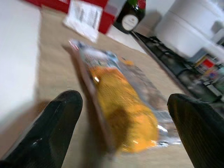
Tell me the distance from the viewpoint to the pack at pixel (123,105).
127 mm
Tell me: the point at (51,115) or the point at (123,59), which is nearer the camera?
the point at (51,115)
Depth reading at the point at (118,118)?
120 mm
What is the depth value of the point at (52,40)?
205 mm
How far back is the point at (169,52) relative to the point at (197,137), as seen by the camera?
450 mm
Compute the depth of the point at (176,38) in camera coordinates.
464 mm
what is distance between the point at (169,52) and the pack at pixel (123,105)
460 mm
